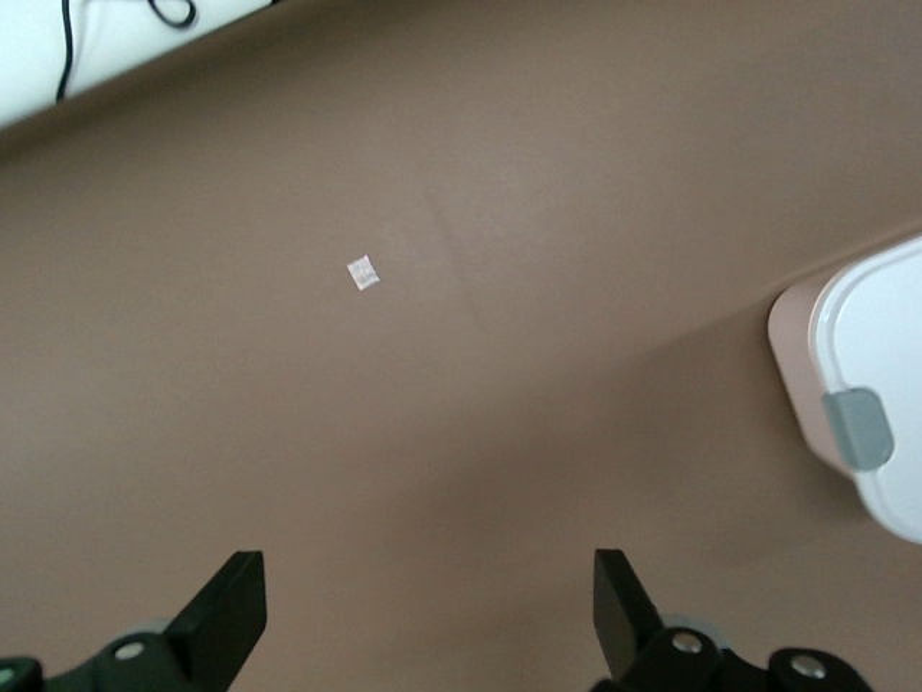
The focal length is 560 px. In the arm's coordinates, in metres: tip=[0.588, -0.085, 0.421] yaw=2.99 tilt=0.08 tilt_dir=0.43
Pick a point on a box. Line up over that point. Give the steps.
Box: pixel (872, 339)
Where the gripper would land: (482, 361)
Offset right in the image ≈ 0.300 m
Offset up in the image ≈ 0.031 m
Image right, in the arm's axes = (cos(yaw), sin(yaw)) = (cos(2.99), sin(2.99)) = (-0.989, 0.151)
Image up, in the arm's axes = (-sin(yaw), cos(yaw)) = (-0.151, -0.989)
Move = offset right × image right + offset up × image up = 0.300 × (-0.989, 0.151) + 0.031 × (-0.151, -0.989) = (-0.301, 0.015) m
Target = tip + move = (0.588, -0.085) + (-0.301, 0.015) = (0.287, -0.070) m
Distance to move = √((-0.301)² + 0.015²) = 0.301 m
Already lined up (within 0.02 m)? 0.301 ≥ 0.02, so no
